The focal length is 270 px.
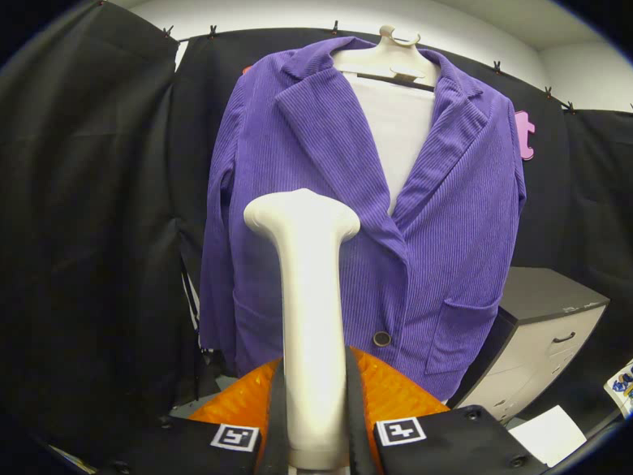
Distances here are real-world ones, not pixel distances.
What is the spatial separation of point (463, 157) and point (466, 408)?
12.46 inches

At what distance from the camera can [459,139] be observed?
28.3cm

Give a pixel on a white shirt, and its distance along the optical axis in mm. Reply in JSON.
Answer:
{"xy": [396, 137], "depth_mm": 291}

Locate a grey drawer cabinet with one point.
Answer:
(542, 328)

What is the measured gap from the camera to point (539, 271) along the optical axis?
0.620 m

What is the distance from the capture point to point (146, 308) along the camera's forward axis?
79.2cm

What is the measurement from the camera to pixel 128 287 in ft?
2.356

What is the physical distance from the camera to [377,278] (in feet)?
0.950

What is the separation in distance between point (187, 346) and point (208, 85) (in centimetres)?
129.6

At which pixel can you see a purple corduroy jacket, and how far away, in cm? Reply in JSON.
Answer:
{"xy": [449, 222], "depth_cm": 28.9}

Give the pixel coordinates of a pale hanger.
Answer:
(390, 60)

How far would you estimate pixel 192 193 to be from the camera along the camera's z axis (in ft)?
3.077

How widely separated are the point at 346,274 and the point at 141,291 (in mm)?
828

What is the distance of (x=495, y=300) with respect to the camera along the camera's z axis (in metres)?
0.305

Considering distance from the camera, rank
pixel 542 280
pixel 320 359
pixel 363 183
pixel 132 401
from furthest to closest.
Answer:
pixel 132 401 > pixel 542 280 > pixel 363 183 > pixel 320 359

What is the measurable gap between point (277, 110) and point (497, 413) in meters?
1.000

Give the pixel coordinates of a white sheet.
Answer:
[550,433]

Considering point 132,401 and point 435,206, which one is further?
point 132,401

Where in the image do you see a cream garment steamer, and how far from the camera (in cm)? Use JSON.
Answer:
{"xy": [309, 304], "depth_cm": 12.4}

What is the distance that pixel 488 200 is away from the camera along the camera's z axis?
29.1 cm

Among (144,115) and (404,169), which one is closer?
(404,169)

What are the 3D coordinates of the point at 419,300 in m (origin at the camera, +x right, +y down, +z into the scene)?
(0.123, 0.085, 0.290)

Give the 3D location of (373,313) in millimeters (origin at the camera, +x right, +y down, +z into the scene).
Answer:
(67, 102, 294)
